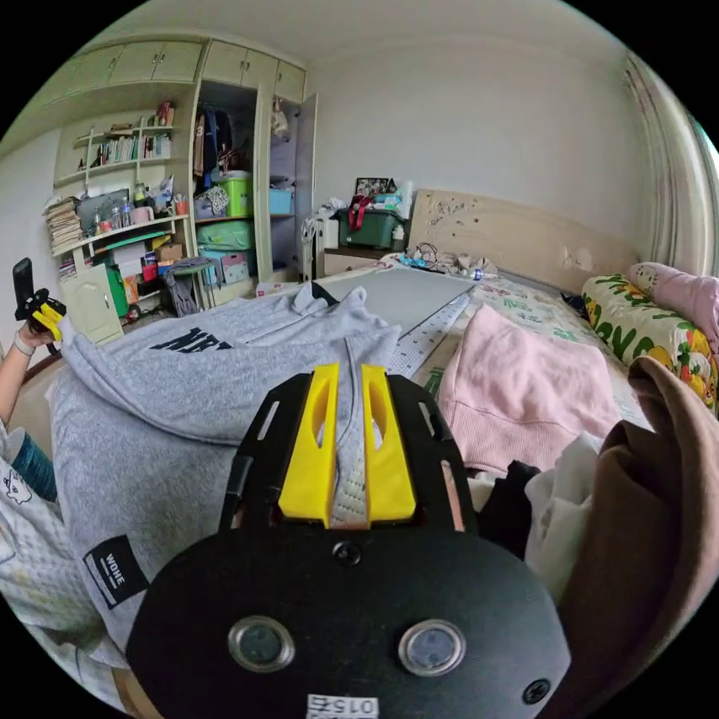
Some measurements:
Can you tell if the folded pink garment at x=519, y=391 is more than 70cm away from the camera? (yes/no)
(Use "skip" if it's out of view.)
no
